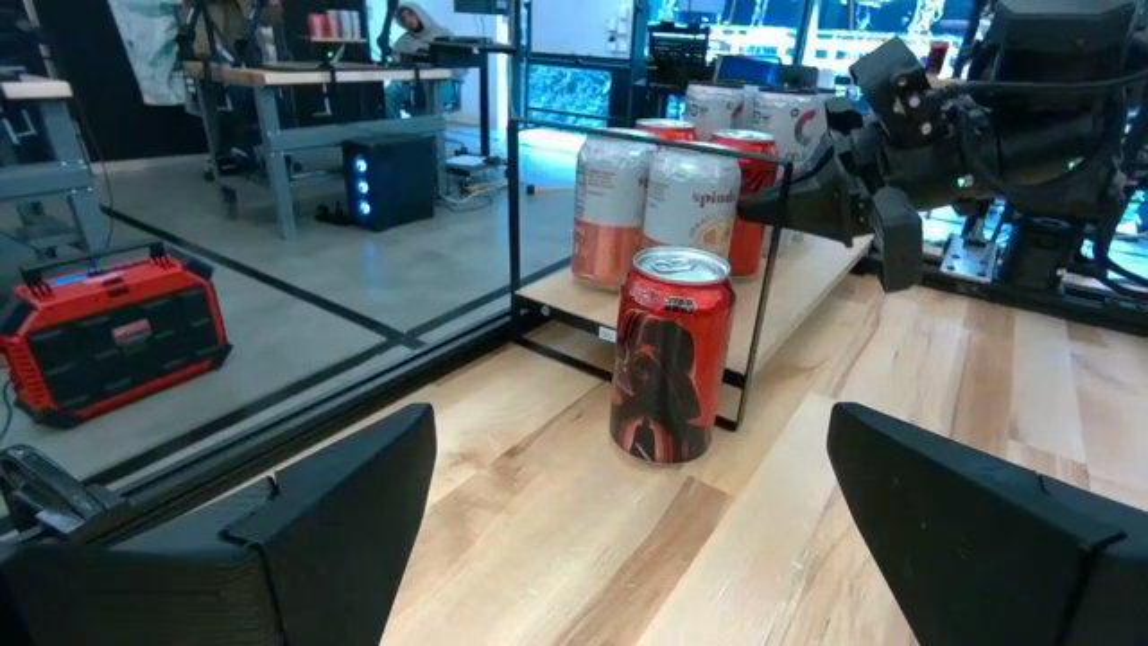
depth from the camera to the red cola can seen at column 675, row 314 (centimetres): 29.8
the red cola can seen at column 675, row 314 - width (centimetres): 5.9
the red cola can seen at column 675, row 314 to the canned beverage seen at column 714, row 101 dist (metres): 0.300
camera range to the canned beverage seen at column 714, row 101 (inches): 20.3
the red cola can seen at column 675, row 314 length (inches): 5.0
